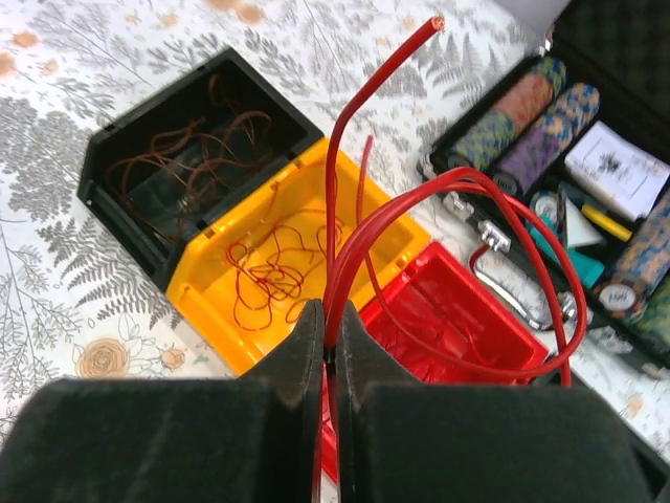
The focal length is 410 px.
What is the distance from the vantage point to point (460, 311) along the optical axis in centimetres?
34.2

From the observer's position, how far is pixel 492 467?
0.097 ft

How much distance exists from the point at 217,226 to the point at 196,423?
0.283 meters

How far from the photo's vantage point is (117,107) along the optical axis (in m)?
0.412

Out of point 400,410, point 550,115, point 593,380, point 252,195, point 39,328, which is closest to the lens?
point 400,410

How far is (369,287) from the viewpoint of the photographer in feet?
0.995

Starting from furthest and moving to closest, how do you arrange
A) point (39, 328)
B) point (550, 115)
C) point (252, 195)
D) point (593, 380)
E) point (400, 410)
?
1. point (550, 115)
2. point (593, 380)
3. point (39, 328)
4. point (252, 195)
5. point (400, 410)

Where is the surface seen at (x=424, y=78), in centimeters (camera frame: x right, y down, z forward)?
(10.0, -20.0, 46.0)

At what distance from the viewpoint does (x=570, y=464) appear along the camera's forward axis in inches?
1.17

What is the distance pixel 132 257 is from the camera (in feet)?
1.110

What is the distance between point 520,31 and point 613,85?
0.133 m

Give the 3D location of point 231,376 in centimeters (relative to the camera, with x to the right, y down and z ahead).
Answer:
(-8.8, 10.2, 34.7)

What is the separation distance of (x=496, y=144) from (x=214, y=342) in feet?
1.025

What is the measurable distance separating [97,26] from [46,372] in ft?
1.177

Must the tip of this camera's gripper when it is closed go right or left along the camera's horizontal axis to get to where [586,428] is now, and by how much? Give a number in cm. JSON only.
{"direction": "right", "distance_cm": 2.1}

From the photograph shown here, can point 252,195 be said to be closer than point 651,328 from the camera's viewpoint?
Yes

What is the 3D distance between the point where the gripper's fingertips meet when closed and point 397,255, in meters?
0.193

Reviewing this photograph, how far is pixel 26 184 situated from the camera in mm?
379

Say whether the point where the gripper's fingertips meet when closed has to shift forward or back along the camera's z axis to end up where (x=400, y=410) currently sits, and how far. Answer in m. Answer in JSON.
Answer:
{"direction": "back", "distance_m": 0.117}

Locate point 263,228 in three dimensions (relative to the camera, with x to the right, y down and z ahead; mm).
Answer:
(-62, -23, 355)

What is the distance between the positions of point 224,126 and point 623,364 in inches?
17.52

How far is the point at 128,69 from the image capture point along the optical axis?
1.397ft

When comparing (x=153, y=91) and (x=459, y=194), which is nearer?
(x=459, y=194)

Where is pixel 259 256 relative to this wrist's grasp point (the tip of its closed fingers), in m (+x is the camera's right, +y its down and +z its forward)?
(-0.068, -0.019, 0.224)

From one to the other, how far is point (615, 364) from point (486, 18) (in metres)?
0.415

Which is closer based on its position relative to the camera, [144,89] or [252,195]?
[252,195]

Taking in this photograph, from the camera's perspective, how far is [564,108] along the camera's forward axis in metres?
0.412
